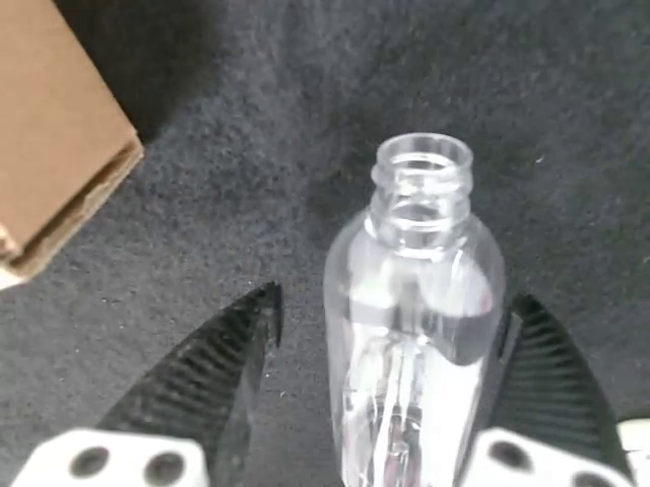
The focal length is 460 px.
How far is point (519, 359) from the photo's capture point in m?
0.098

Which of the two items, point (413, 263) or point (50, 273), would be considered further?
point (50, 273)

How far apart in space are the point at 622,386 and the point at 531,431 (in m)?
0.094

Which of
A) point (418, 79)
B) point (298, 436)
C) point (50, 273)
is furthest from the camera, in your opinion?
point (298, 436)

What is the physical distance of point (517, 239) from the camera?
12.0 centimetres

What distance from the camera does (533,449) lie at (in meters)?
0.075

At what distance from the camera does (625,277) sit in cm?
12.3

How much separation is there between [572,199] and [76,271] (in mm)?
144

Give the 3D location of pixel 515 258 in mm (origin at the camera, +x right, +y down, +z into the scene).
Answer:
(53, 5, 124)

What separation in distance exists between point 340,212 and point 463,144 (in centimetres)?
3.5

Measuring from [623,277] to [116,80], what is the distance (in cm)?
13.7

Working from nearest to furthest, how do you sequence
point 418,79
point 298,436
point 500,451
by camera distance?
point 500,451 < point 418,79 < point 298,436

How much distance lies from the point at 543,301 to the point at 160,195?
4.38 inches

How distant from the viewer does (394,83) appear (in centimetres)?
9.9

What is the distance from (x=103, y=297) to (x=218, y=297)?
40 millimetres

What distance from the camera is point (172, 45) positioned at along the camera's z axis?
9.9cm

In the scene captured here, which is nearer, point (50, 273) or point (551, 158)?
point (551, 158)

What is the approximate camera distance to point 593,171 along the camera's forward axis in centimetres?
10.6

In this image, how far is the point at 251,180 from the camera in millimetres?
119

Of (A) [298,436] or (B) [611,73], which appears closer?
(B) [611,73]

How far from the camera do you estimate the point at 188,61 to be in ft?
0.332

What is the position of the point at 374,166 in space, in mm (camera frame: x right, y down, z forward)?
(13, -17, 112)

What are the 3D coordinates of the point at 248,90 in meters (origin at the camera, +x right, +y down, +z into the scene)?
(-0.016, -0.033, 0.104)
